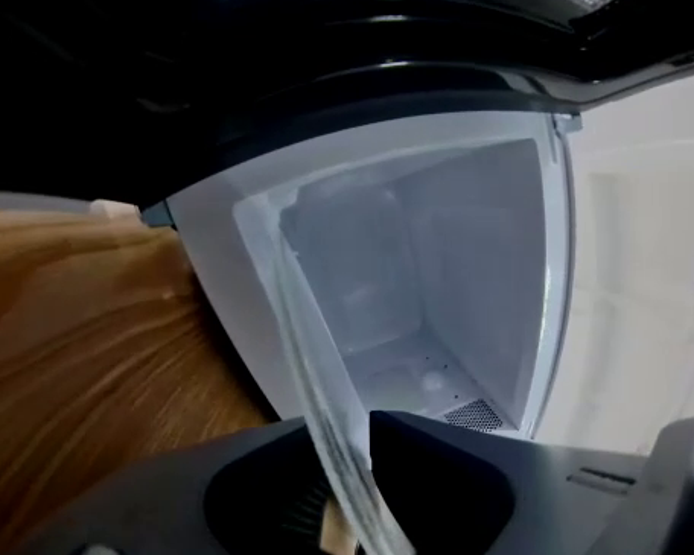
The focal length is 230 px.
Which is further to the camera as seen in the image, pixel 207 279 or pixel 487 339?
pixel 487 339

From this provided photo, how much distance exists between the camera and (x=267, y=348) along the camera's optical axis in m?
0.113

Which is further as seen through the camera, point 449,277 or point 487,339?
point 449,277

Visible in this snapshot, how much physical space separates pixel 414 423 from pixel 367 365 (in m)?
0.309

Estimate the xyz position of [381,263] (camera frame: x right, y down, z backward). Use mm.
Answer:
(56, -23, -377)

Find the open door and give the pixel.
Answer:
(369, 6)

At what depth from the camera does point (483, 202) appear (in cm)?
17.8

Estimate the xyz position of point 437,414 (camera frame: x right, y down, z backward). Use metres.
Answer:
(0.112, 0.168, -0.241)

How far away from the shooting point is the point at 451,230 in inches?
9.96

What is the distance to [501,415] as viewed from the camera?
20.3 cm

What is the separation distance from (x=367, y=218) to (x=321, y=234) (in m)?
0.075

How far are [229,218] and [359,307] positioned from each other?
31.9cm

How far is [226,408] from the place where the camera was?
0.341 feet

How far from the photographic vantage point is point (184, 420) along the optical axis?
7.4 centimetres

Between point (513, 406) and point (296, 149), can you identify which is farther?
point (513, 406)

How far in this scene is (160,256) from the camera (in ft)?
0.324

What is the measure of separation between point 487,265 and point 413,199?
0.159m

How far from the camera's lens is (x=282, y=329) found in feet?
0.389
